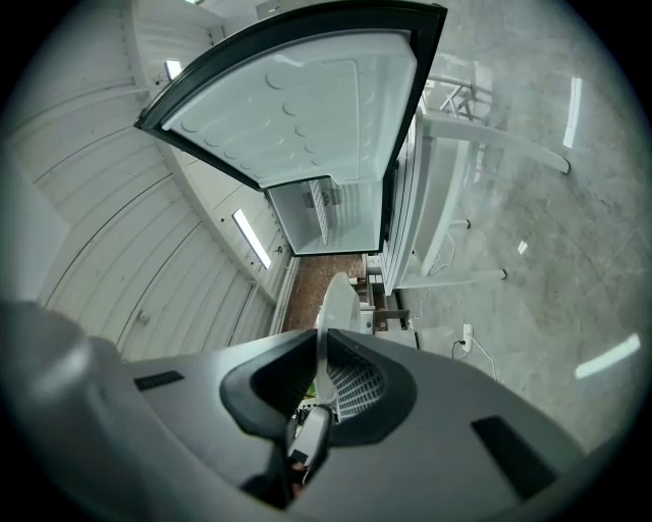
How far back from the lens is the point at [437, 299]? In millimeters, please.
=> About 1550 millimeters.
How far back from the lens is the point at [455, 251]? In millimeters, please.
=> About 1180 millimeters.
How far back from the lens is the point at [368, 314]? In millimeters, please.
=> About 2142 millimeters.
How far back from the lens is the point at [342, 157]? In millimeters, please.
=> About 360 millimeters.
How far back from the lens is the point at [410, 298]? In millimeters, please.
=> About 2474 millimeters.
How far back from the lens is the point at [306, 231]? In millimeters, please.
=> About 868 millimeters.
